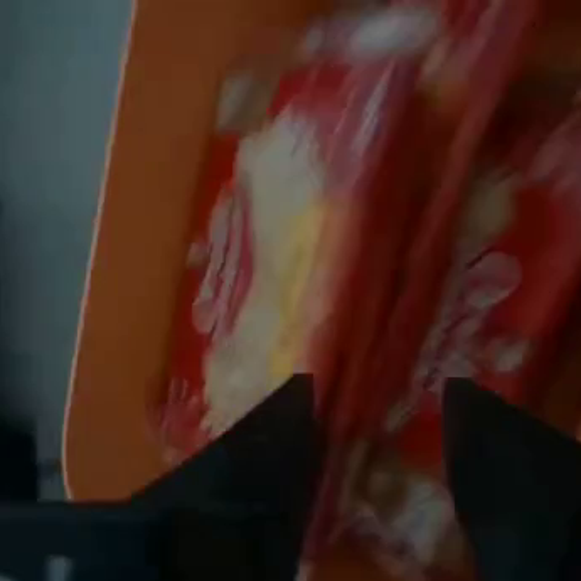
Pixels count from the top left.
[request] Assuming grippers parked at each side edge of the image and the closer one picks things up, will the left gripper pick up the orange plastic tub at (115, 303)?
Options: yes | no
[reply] yes
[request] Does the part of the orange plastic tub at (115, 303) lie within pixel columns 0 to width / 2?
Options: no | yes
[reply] yes
